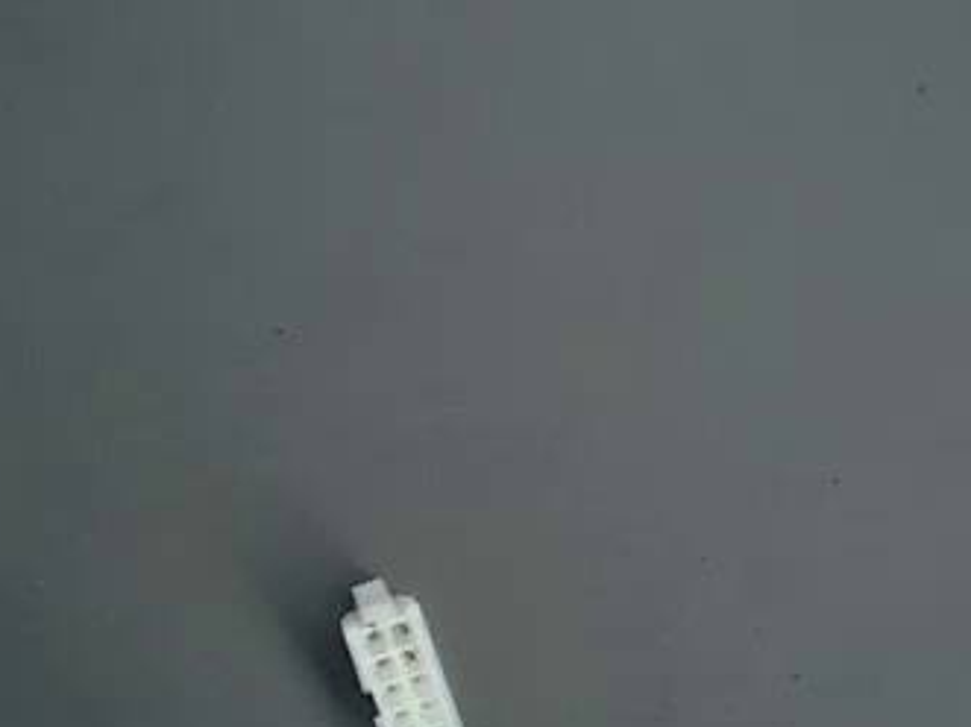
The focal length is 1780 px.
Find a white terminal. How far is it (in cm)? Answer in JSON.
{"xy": [406, 675], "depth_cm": 26.6}
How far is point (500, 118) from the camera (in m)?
0.283
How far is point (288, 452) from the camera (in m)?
0.281
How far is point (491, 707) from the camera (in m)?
0.289
